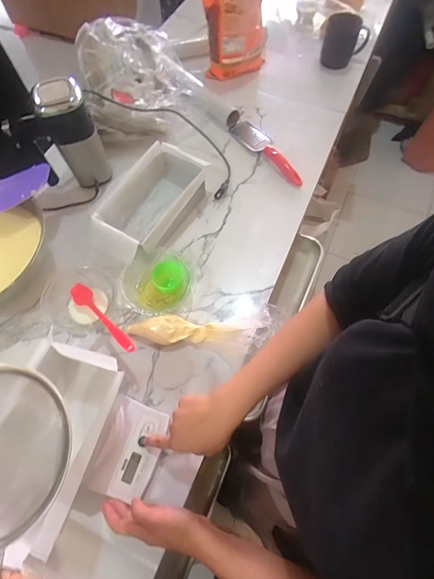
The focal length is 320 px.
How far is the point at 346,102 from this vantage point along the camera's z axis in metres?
0.864

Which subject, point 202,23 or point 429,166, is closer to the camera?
point 202,23

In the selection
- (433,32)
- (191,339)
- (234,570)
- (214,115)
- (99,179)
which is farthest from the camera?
(433,32)

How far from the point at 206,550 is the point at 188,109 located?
0.819m

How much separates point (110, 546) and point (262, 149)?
0.733m

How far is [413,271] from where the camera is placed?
26.2 cm

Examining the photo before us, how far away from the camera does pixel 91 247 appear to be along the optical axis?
552 mm

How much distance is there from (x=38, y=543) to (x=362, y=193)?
1.705 metres

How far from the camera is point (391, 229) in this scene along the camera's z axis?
1511 mm

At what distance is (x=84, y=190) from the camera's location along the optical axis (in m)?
0.689

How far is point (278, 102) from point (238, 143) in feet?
0.638

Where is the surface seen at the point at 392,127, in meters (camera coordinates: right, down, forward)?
(0.887, -0.817, 1.636)

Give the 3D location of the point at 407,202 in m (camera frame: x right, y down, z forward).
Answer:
(0.920, -0.419, 1.561)

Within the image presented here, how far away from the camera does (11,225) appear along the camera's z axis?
1.936 ft

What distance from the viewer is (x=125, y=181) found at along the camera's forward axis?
58.3 centimetres

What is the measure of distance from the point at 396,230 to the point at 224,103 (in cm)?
113.6

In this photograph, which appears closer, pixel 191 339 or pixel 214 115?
pixel 191 339

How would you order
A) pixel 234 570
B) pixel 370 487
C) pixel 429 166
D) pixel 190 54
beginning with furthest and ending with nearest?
pixel 429 166 → pixel 190 54 → pixel 234 570 → pixel 370 487

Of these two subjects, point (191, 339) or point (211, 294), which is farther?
point (211, 294)

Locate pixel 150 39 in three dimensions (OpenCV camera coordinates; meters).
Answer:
(-0.153, -0.573, 0.742)

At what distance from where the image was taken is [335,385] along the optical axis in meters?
0.275

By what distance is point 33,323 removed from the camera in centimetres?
56.3

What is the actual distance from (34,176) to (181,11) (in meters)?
0.794
